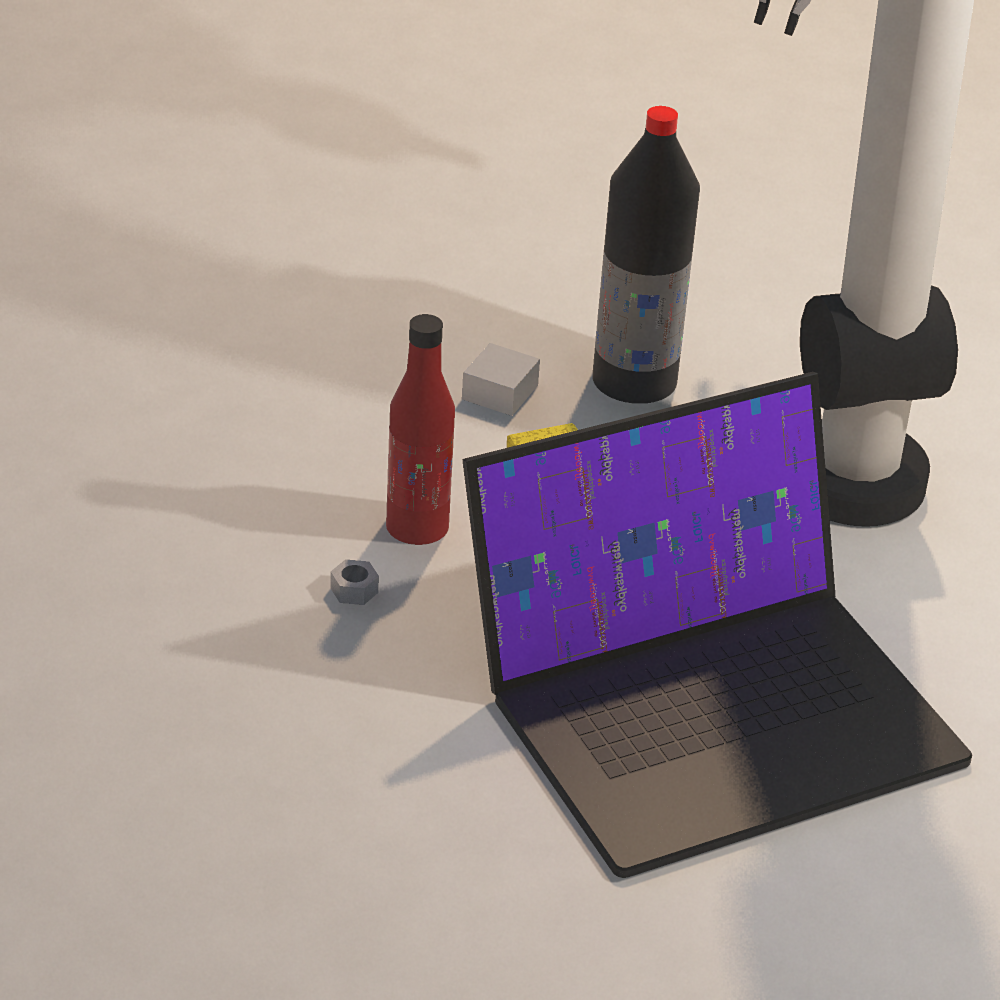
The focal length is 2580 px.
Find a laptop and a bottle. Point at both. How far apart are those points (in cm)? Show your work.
Laptop: at (688, 628), depth ≈ 231.9 cm
Bottle: at (421, 441), depth ≈ 234.9 cm
Difference across the image ≈ 29.4 cm
Depth difference = 234.9 − 231.9 = 3.0 cm
Distance = √(difference across the image² + depth difference²) = √(29.4² + 3.0²) = 29.6 cm
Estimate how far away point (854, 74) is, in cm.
319.6
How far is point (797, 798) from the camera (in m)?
2.167
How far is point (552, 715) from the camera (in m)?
2.231
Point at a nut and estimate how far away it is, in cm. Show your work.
Location: (354, 582)
Edge pixels: (331, 580), (378, 584)
Size in pixels = √((378 − 331)² + (584 − 580)²) = 47 px
Actual size ≈ 4.3 cm
Distance from the camera = focal length × actual size ÷ size in pixels = 2580 × 4.3 ÷ 47 = 236.0 cm
